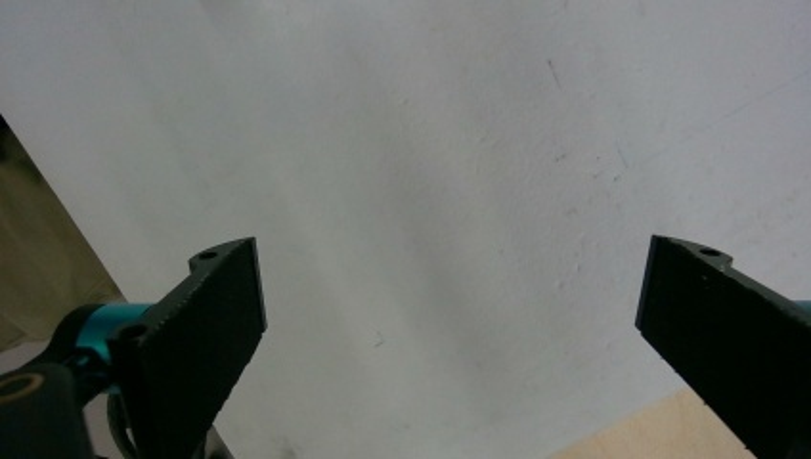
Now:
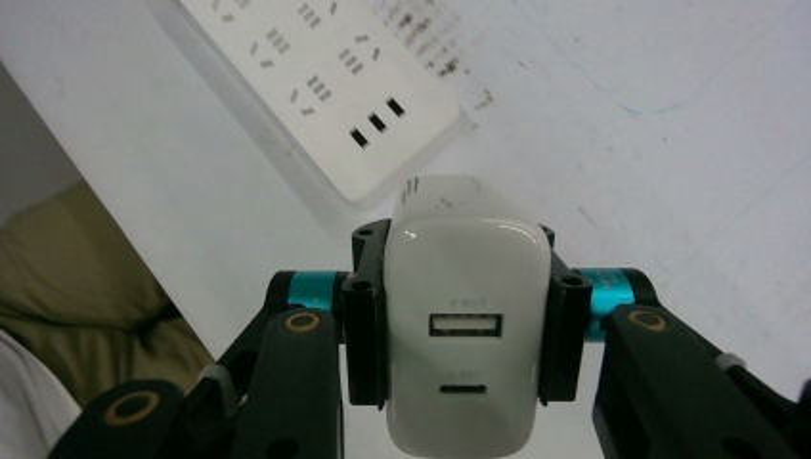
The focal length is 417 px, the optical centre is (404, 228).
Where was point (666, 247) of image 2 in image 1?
[634, 136]
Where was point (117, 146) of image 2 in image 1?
out of view
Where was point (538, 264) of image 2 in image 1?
moved
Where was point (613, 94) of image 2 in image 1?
out of view
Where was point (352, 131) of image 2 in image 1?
out of view
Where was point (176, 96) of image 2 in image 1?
out of view
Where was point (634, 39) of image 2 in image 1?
out of view
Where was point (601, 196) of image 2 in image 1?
[580, 52]
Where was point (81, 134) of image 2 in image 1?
out of view
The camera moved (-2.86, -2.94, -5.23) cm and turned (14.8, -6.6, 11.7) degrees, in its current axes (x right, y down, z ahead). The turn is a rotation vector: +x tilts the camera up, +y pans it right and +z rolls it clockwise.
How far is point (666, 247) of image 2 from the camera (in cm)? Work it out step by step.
Match in image 1: (634, 136)
Lens distortion: small
With the camera's turn undone = (634, 136) rotated by (-14.8, 6.6, -11.7) degrees = (677, 191)
Parallax in y = 191 - 247 = -56 px
Pixels from centre = 191 - 228 = -37 px
Depth = (focal length * move down - pixels from centre * move ahead) / parallax = (417 * (-2.94) - (-37) * (-5.23)) / (-56) = (-1225.98 - 193.51) / (-56) = -1419.49 / (-56) = 25.3 cm
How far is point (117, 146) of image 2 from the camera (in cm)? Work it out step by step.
Match in image 1: out of view, so can't triangulate
Depth ~ 28.6 cm
